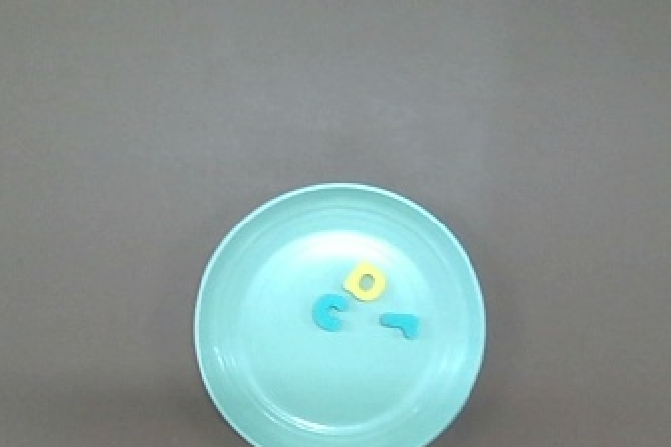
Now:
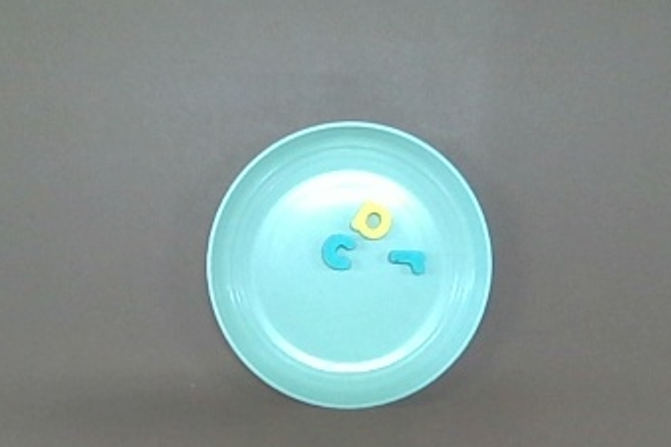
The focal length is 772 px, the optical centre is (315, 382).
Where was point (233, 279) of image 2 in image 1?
[220, 335]
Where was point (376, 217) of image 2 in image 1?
[369, 279]
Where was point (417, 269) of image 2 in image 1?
[409, 333]
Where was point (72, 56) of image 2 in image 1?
[67, 102]
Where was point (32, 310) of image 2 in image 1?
[14, 356]
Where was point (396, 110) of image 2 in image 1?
[394, 172]
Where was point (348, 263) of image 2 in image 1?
[339, 324]
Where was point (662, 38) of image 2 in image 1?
[665, 113]
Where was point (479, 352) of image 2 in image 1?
[468, 419]
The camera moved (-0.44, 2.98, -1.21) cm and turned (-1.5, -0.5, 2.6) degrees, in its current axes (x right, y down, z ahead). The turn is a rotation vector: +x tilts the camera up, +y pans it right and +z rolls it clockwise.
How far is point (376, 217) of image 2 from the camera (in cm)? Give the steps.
Same point in image 1: (369, 279)
Lens distortion: small
Without the rotation = (369, 279) rotated by (1.5, 0.5, -2.6) degrees = (371, 256)
Disparity in y = 256 − 217 = 39 px
Pixels from centre = 256 − 382 = -126 px
Depth = (focal length × move down − pixels from centre × move ahead) / disparity = (772 × 2.98 − (-126) × (-1.21)) / 39 = (2300.56 − 152.46) / 39 = 2148.1 / 39 = 55.1 cm
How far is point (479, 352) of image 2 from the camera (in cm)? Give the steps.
Same point in image 1: (468, 419)
Lens distortion: small
Without the rotation = (468, 419) rotated by (1.5, 0.5, -2.6) degrees = (476, 392)
Disparity in y = 392 − 352 = 40 px
Pixels from centre = 392 − 382 = 10 px
Depth = (focal length × move down − pixels from centre × move ahead) / disparity = (772 × 2.98 − 10 × (-1.21)) / 40 = (2300.56 − (-12.1)) / 40 = 2312.66 / 40 = 57.8 cm
